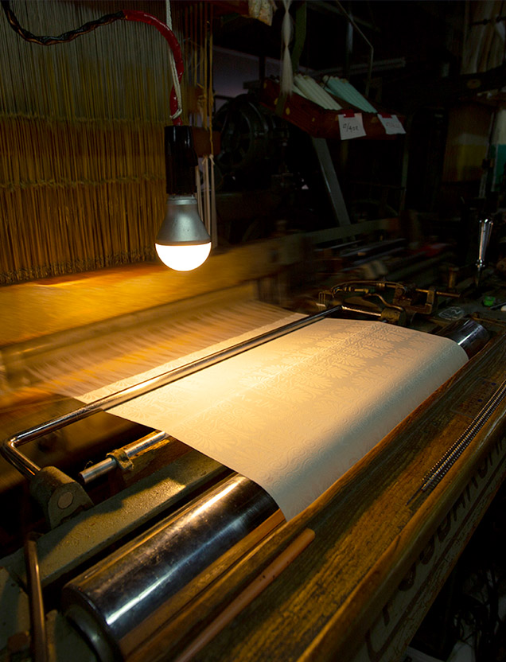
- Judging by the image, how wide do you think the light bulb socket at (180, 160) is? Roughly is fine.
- Best guess: 33 millimetres.
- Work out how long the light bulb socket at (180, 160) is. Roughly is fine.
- Somewhere around 70 millimetres.
